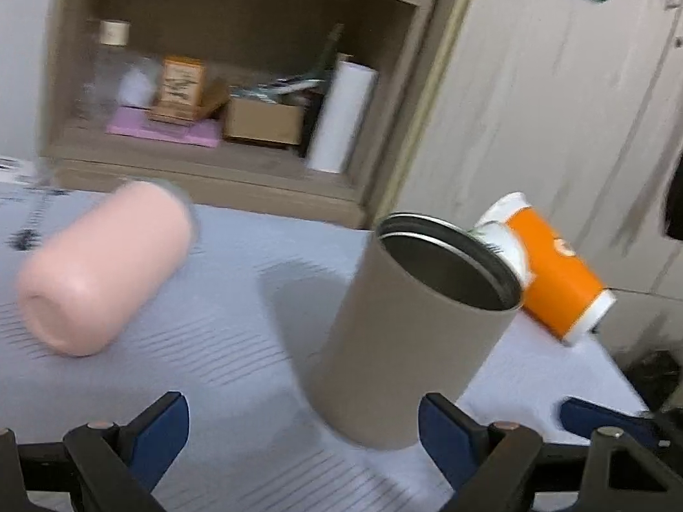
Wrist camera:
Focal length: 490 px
Prompt: How much is the width of the taupe metal tumbler seen at (430, 301) (centimeters)? Leave out the unit.
Response: 7.0

Prompt: Q: distance between the pink tumbler seen at (97, 272) and the taupe metal tumbler seen at (430, 301) (centimeters)? Leave out the unit.
Response: 15.1

Prompt: Estimate the physical length of the taupe metal tumbler seen at (430, 301) from the picture. Use centimeters. Leave out the unit.
Response: 11.8

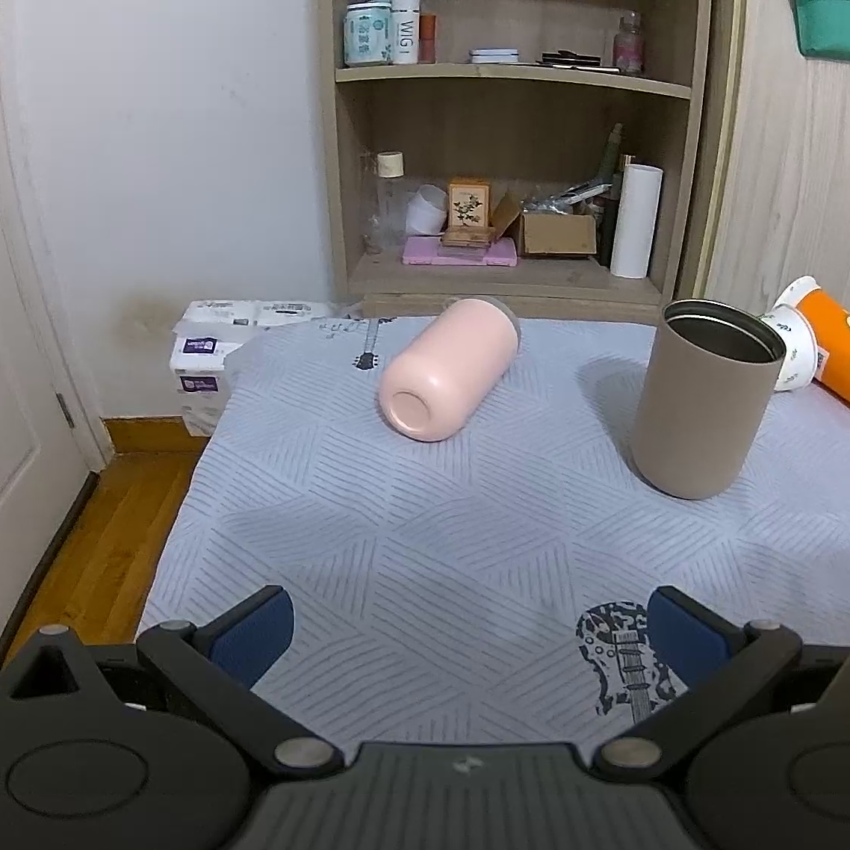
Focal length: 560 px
Prompt: How much is the width of the pink tumbler seen at (442, 376) (centimeters)? Leave out the unit.
Response: 5.7

Prompt: Q: distance between the grey patterned cloth seen at (471, 581) and the pink tumbler seen at (442, 376) (centimeters)? Leave out the unit.
Response: 12.4

